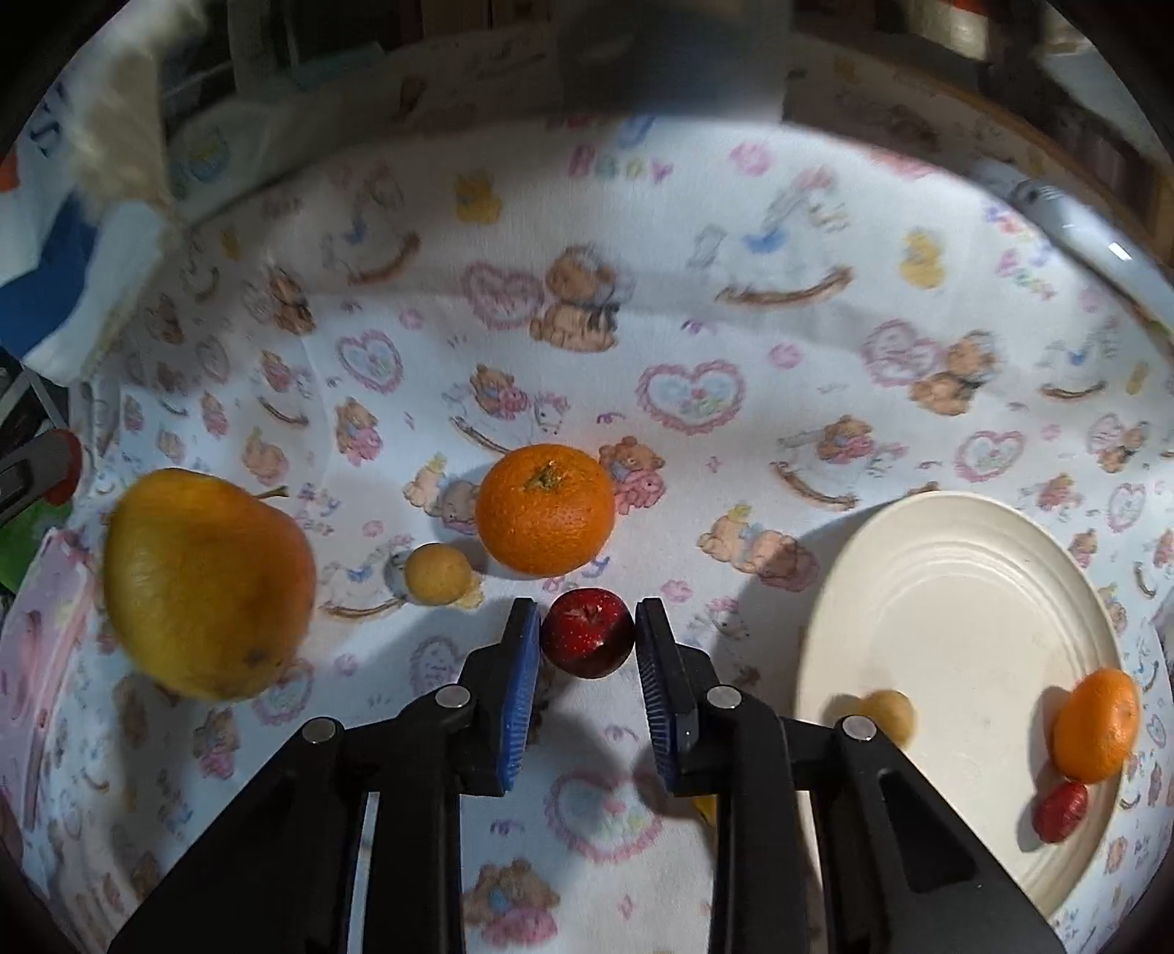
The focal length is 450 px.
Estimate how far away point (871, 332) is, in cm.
11.3
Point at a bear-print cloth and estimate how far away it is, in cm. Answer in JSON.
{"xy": [735, 336], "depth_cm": 13.0}
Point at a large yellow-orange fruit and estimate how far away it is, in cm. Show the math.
Position in the image: (544, 501)
Edge pixels: (476, 510), (614, 510)
Span in the image = 614 - 476 = 138 px
Real span ≈ 4.8 cm
Depth = focal length · real span / span in the image = 450 · 4.8 / 138 = 15.7 cm
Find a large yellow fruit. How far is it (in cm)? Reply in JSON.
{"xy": [205, 574], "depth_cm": 9.2}
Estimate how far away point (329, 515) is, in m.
0.19
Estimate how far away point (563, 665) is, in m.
0.12
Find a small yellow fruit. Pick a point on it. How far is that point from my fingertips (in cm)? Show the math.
Where the fingertips would meet: at (590, 618), depth ≈ 12.9 cm
Small yellow fruit: at (438, 574), depth ≈ 15.1 cm
Forward = object depth - fingertip depth = 15.1 - 12.9 = 2.2 cm
Right of the fingertips ≈ -5.3 cm
Down from the fingertips ≈ -0.8 cm
Distance = √(forward² + right² + down²) = √(2.2² + (-5.3)² + (-0.8)²) = 5.8 cm
